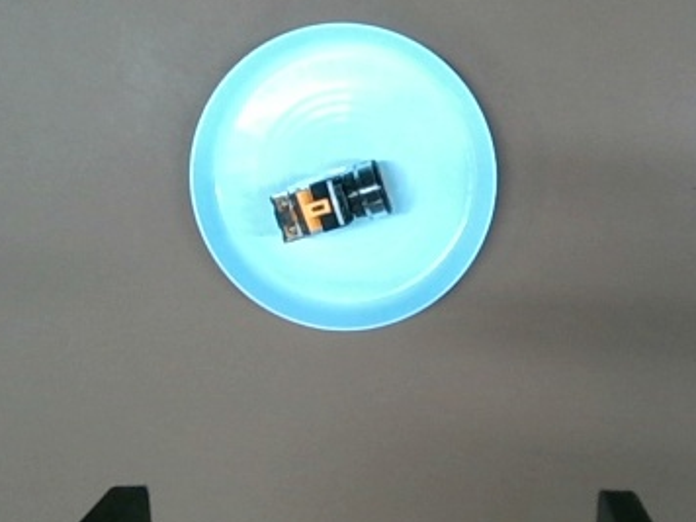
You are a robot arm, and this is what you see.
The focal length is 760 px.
(1) What is the distance between the camera and the surface at x=452, y=284? (Unit: mm)
Solution: 465 mm
(2) What is the distance between the camera and the surface at x=468, y=100? (Unit: mm)
Solution: 446 mm
(3) What is the distance between the camera and the surface at x=667, y=174? (Unit: mm)
Solution: 456 mm
(4) What is the distance between the camera and the surface at x=94, y=131? (Unit: mm)
Solution: 490 mm
